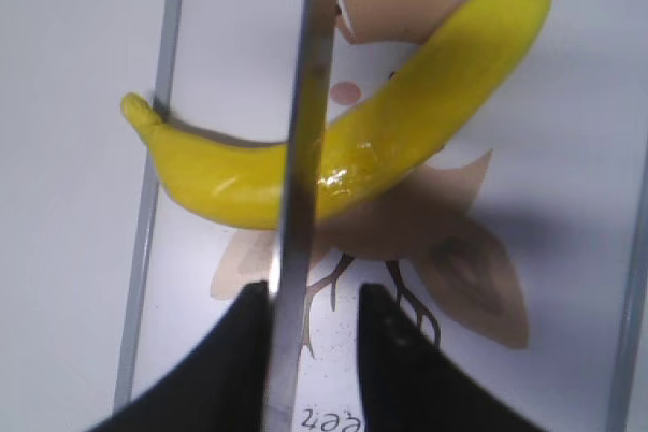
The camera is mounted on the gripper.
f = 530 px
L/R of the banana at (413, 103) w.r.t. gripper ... Right.
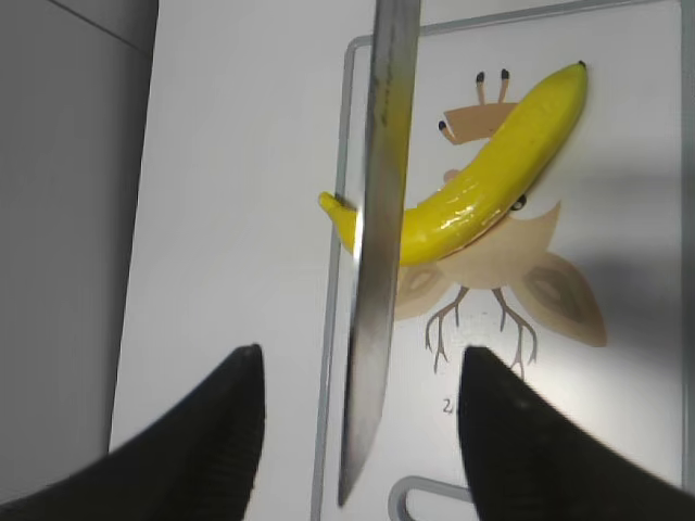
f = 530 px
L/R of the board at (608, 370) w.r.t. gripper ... Right.
